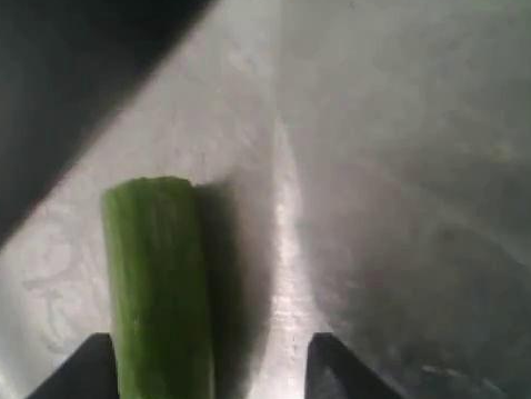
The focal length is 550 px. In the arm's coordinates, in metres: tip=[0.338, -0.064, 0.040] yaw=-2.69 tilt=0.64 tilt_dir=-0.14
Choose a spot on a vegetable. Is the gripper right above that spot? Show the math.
Vegetable: pixel (159, 353)
Going straight down, the gripper lands at: (264, 348)
Offset right in the picture: about -0.014 m
Offset up in the picture: about 0.003 m
Picture right, in the arm's axes = (cos(yaw), sin(yaw)) = (cos(-2.69), sin(-2.69)) = (-0.900, -0.436)
Picture up, in the arm's axes = (-sin(yaw), cos(yaw)) = (0.436, -0.900)
Move = offset right * picture right + offset up * picture up = -0.014 * (-0.900, -0.436) + 0.003 * (0.436, -0.900) = (0.014, 0.003) m
Goal = tip + move = (0.338, -0.064) + (0.014, 0.003) = (0.352, -0.061) m
Length of the move = sqrt(0.014^2 + 0.003^2) = 0.014 m
Lined up (within 0.02 m)? 0.014 < 0.02, so yes
